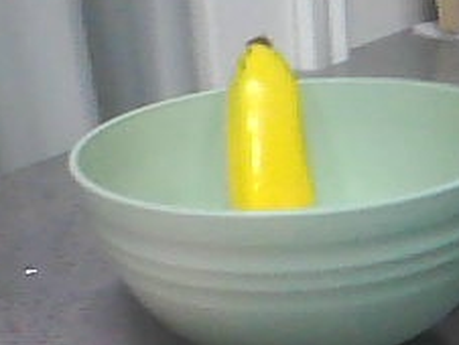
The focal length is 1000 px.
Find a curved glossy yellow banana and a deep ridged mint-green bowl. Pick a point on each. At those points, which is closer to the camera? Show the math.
Curved glossy yellow banana: at (271, 177), depth ≈ 47.5 cm
Deep ridged mint-green bowl: at (315, 289), depth ≈ 36.9 cm
Depths: 36.9 < 47.5
Closer: deep ridged mint-green bowl
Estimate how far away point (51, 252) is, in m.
0.603
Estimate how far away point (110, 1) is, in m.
0.793
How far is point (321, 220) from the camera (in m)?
0.350
